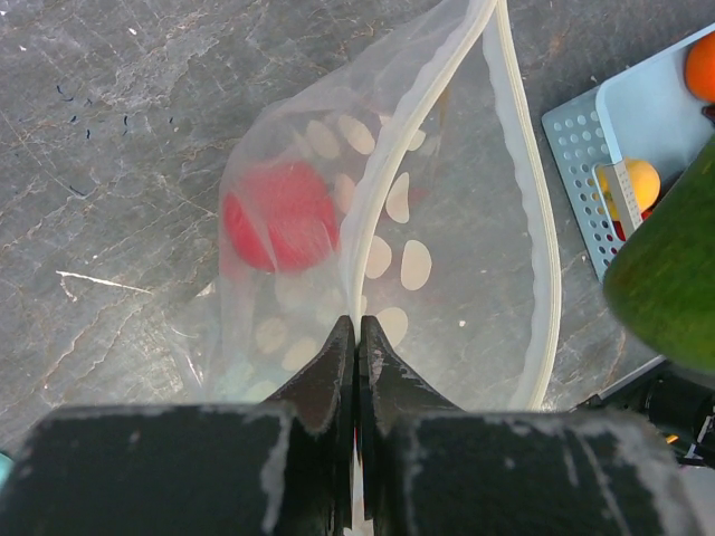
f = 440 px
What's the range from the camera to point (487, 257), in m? 0.414 m
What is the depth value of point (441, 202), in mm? 407 mm
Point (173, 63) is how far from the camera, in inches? 13.0 in
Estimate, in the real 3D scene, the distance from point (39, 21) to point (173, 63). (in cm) 8.7 cm
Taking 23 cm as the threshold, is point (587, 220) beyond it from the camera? Yes
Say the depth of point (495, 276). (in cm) 41.4 cm
